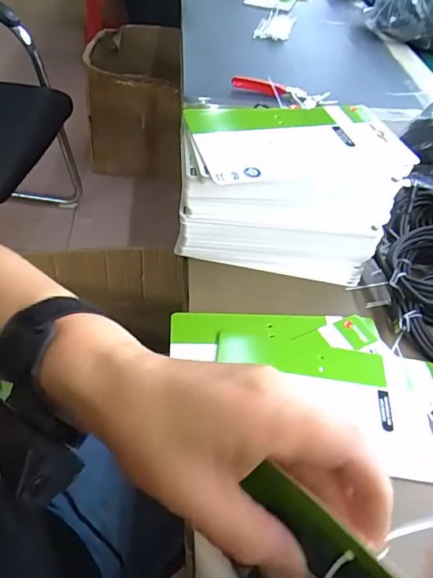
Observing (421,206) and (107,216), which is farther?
(107,216)

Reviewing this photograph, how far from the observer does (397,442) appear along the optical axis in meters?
0.32

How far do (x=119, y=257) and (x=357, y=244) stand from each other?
52.4 cm

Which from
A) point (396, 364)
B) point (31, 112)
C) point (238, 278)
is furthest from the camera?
point (31, 112)

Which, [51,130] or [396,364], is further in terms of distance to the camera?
[51,130]

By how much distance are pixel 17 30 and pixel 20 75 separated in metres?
0.14

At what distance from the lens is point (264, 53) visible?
88.1 cm

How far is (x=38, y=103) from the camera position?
121.8 cm

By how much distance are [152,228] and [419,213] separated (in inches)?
51.76

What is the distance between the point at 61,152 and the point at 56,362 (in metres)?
1.42

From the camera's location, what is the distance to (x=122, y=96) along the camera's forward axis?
4.884 ft

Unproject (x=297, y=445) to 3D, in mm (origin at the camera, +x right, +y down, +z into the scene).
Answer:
(30, 58, 165)

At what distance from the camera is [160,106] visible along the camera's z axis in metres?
1.48

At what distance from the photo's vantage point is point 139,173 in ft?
5.41

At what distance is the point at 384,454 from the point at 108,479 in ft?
0.97

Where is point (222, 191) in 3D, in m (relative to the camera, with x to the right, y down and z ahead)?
(0.005, -0.079, 0.362)

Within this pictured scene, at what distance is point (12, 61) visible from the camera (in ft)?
4.05

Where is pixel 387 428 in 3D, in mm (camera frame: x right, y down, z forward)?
(126, 103, 326)

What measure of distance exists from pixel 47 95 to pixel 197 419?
4.162 feet

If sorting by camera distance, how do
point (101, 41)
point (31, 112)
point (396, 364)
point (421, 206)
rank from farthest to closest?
point (101, 41) → point (31, 112) → point (421, 206) → point (396, 364)

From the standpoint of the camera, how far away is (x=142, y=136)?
1.57 meters

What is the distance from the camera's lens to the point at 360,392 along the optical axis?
34.2 cm

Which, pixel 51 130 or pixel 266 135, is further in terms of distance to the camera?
pixel 51 130
